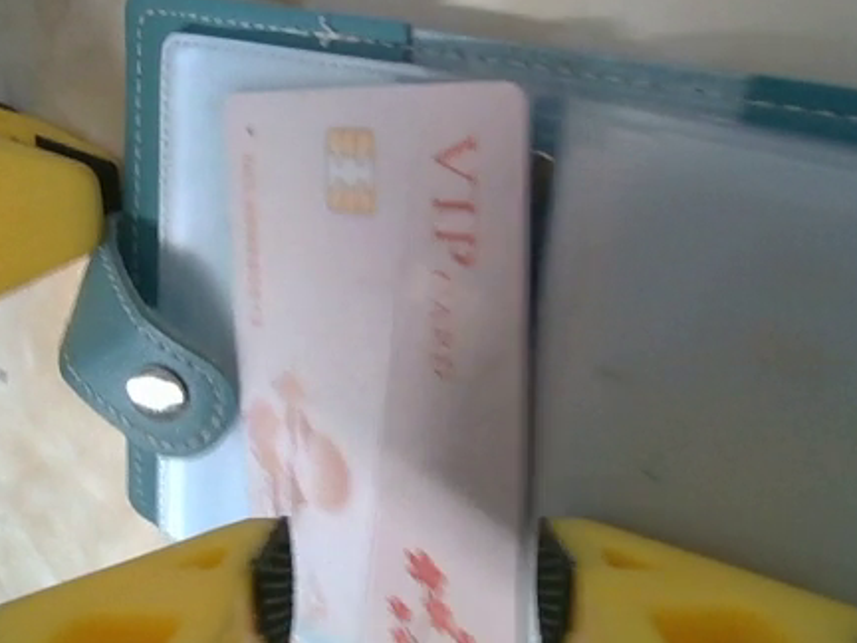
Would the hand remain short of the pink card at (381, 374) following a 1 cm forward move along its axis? Yes
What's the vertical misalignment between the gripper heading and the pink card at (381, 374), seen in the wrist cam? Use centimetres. The pink card at (381, 374) is 1.2 cm up.
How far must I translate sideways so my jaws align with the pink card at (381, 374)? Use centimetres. Around 0.5 cm to the left.
